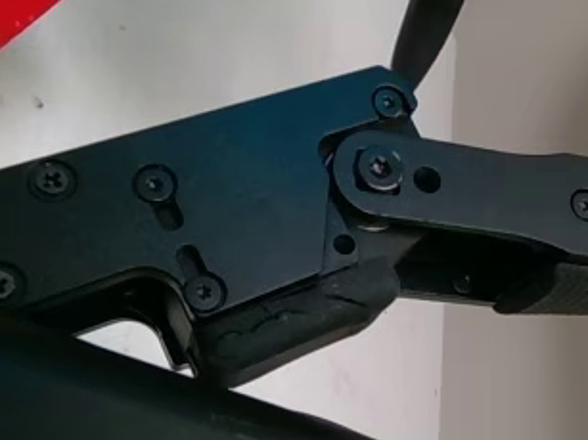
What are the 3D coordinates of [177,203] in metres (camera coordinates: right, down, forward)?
(-0.012, -0.002, 0.086)

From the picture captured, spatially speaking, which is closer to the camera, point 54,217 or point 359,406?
point 54,217

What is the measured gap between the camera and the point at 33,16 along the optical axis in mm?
244

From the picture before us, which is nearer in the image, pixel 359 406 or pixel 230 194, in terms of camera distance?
pixel 230 194

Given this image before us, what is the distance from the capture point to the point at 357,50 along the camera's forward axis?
662mm

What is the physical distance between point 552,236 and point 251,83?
1.307 feet

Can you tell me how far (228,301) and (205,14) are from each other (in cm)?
37.7

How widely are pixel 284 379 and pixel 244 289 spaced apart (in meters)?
0.38

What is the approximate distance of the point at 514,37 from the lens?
1.11 metres

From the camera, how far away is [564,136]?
0.96 m

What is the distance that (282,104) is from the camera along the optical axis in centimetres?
9.3

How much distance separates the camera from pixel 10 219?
0.265 ft

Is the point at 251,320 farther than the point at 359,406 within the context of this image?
No

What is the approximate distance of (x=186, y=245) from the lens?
0.276 feet

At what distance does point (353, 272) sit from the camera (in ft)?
0.29

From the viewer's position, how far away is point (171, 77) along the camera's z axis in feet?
1.31

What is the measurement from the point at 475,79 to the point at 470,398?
0.51 metres

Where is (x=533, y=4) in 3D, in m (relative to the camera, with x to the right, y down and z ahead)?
(0.364, -0.330, 1.140)

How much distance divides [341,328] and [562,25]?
1.11 m

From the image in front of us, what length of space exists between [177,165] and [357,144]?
0.069 feet

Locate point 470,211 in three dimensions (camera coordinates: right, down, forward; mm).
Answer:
(21, -1, 91)
